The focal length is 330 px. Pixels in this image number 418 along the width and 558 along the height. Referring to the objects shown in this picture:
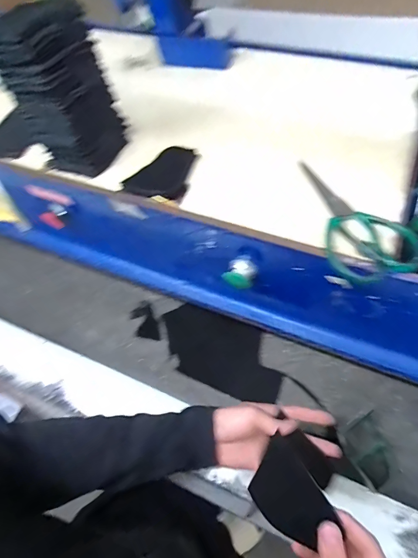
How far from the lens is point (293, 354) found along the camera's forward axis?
2.086 feet

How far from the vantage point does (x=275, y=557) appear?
111.6 centimetres

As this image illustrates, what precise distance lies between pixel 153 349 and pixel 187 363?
0.242ft

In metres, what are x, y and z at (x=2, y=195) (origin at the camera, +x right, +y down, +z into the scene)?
(-0.364, -0.150, 0.632)

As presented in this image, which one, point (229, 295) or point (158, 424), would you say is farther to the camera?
point (229, 295)

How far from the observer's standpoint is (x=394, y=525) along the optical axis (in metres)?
0.502

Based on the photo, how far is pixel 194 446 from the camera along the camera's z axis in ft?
1.406

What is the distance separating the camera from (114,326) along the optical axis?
715 millimetres

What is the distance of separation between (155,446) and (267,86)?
23.66 inches

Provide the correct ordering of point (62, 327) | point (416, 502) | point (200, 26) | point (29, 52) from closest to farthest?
1. point (29, 52)
2. point (416, 502)
3. point (200, 26)
4. point (62, 327)

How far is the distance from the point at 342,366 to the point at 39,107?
609 millimetres

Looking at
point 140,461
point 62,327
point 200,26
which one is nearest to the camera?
point 140,461

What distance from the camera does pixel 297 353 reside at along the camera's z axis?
635 millimetres

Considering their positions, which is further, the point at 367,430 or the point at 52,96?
the point at 367,430

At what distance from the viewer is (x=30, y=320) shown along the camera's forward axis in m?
0.763

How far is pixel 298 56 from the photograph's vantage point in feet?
1.920

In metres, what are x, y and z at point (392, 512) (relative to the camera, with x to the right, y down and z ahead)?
(0.289, 0.365, 0.508)

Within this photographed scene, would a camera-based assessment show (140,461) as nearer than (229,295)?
Yes

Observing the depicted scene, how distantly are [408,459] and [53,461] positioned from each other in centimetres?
52.4

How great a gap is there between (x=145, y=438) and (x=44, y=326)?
1.401 feet

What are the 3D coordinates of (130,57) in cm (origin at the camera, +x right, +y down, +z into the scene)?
(-14.8, -42.8, 65.4)

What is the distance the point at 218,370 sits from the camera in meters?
0.659

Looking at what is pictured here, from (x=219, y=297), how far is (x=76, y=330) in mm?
344
